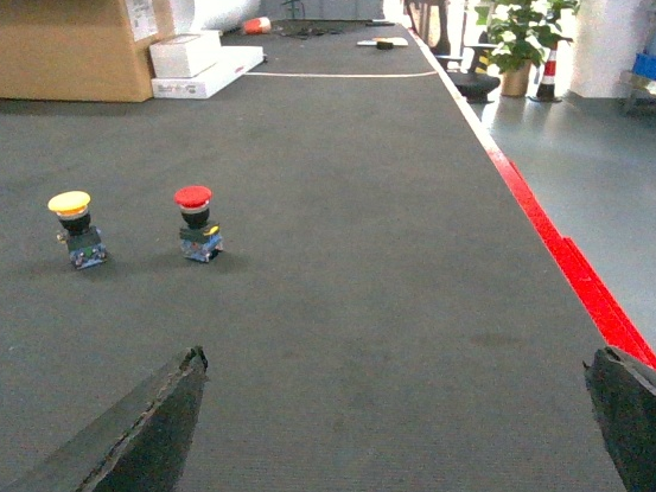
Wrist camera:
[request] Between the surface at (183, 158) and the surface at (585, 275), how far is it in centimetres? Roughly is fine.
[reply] 66 centimeters
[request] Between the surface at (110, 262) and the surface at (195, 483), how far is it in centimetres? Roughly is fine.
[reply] 31 centimeters
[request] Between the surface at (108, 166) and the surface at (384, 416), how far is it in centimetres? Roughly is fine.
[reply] 67 centimeters
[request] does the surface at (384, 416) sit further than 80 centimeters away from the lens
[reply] no
